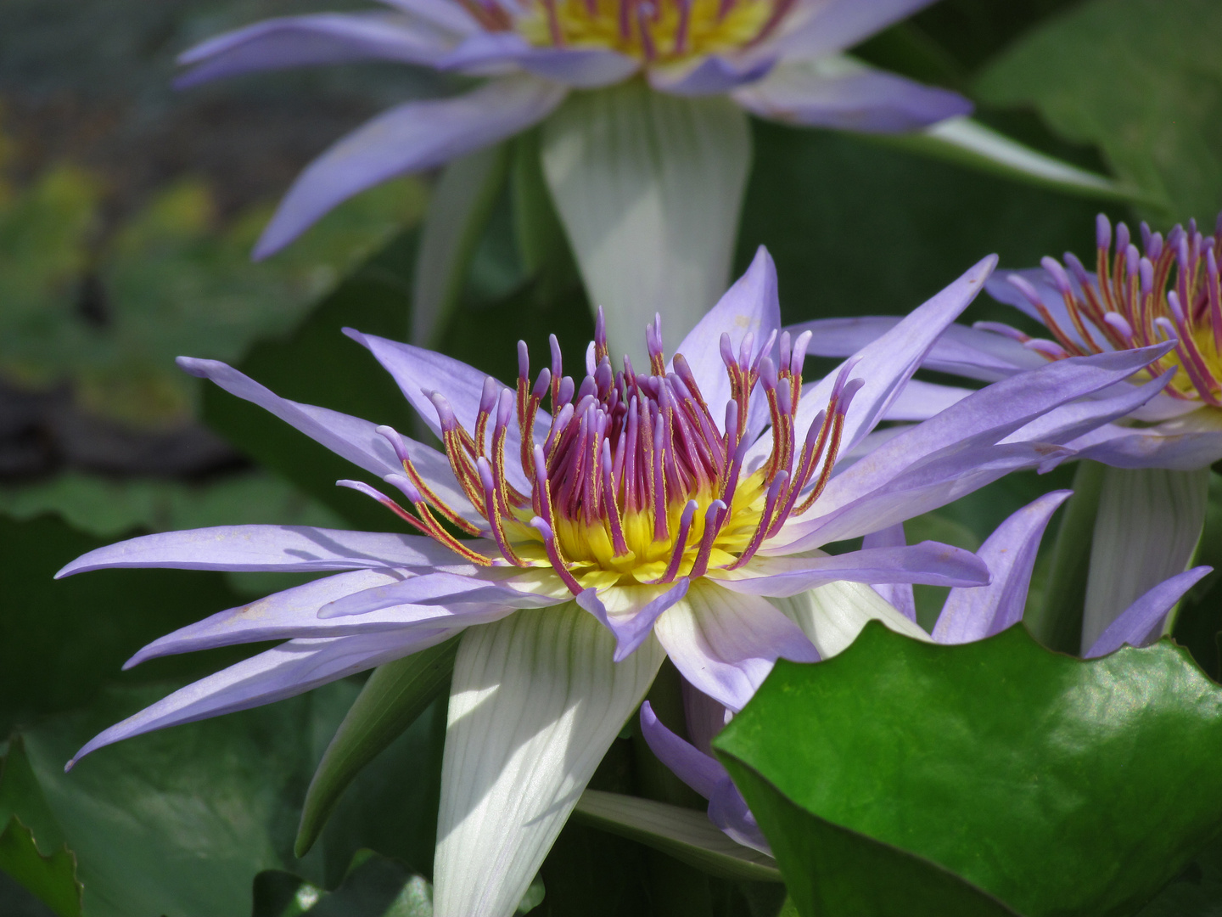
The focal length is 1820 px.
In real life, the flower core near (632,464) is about 0.053 m long.
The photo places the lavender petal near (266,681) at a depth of 0.185 m.
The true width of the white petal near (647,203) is 0.028 m.
